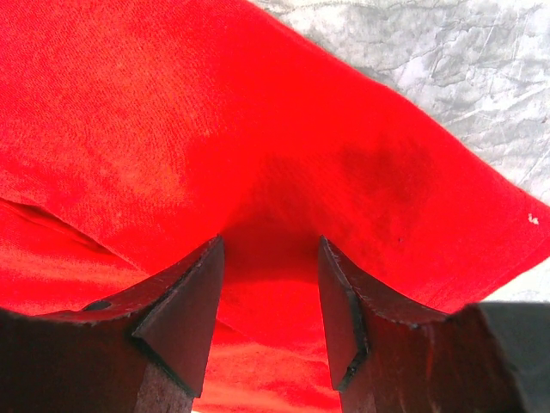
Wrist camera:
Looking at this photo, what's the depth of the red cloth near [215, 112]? 12.8 cm.
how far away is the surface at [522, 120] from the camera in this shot 14.8 cm.
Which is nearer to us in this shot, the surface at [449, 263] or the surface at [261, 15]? The surface at [261, 15].
